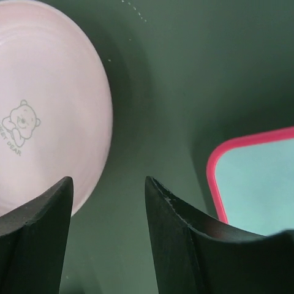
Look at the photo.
| gripper lateral delta to the pink-framed whiteboard at pixel <261, 184> | Right 8.8 cm. |
| camera range to the pink plate at pixel <11, 110> | 22.1 cm. |
| the pink plate at pixel <11, 110> left or right of hand | Left. |
| lens-to-pink-framed whiteboard at pixel <261, 184> distance | 13.6 cm. |
